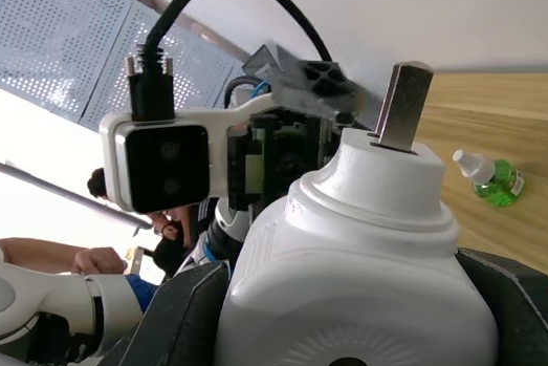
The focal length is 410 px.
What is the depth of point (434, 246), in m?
0.078
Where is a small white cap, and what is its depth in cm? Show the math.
Position in the image: (478, 167)
Edges: (452, 156), (493, 176)
Size in the image = sqrt((493 - 452)^2 + (176 - 156)^2) = 46 px
Real size ≈ 4.3 cm
Depth = focal length * real size / size in the image = 410 * 4.3 / 46 = 38.3 cm
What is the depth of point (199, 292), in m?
0.081
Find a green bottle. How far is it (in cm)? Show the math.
Position in the image: (499, 183)
Edges: (458, 150), (517, 199)
Size in the image = sqrt((517 - 458)^2 + (199 - 150)^2) = 77 px
Real size ≈ 7.7 cm
Depth = focal length * real size / size in the image = 410 * 7.7 / 77 = 41.0 cm
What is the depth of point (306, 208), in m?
0.082
